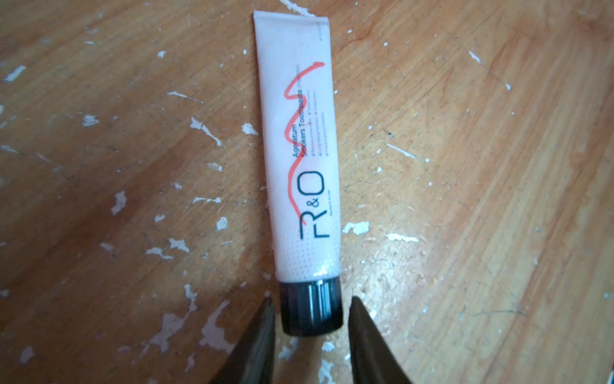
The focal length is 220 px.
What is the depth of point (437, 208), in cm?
13.3
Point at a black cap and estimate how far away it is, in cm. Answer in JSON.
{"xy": [312, 306], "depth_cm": 8.9}
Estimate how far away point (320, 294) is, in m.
0.091
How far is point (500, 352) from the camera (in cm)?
12.1
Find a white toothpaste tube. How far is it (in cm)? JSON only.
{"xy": [293, 39], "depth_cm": 12.2}
